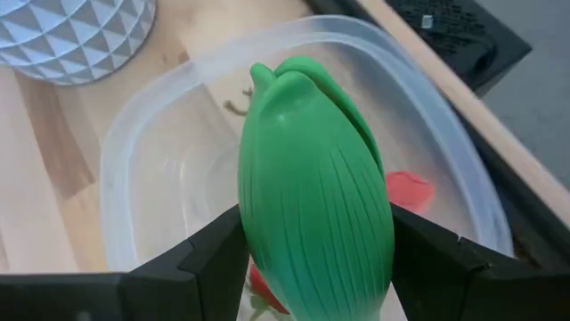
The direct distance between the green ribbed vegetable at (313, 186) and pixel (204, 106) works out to 155 millimetres.
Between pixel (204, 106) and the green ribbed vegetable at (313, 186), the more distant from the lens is pixel (204, 106).
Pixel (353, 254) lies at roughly 73 millimetres from the camera.
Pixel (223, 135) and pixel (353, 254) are 142 millimetres apart.
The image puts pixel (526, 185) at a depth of 144 millimetres.
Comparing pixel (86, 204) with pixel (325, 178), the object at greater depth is pixel (86, 204).
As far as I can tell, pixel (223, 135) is 195 millimetres from the camera.
